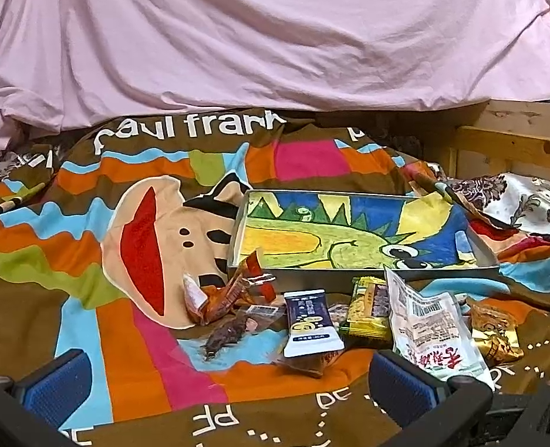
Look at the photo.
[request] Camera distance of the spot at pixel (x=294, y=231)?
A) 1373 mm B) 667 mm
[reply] B
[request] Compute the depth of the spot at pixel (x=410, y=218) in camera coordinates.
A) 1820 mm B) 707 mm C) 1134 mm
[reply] B
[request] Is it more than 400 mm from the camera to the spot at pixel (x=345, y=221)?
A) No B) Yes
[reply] B
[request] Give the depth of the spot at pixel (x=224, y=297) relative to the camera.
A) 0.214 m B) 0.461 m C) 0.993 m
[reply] B
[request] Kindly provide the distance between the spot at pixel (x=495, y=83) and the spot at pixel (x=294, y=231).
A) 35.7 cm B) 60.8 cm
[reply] B
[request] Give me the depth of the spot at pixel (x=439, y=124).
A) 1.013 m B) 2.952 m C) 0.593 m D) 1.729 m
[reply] A
